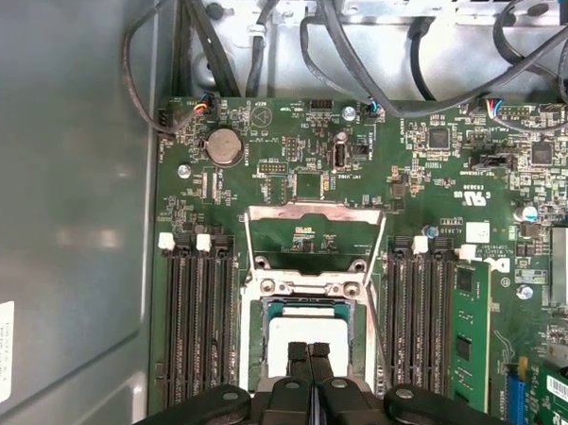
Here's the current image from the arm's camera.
Looking at the surface at column 217, row 20 and the surface at column 535, row 273, the camera sits closer to the surface at column 535, row 273.
From the look of it, the surface at column 456, row 27 is 22.8 cm from the camera.
The depth of the surface at column 496, row 30 is 20.1 cm.
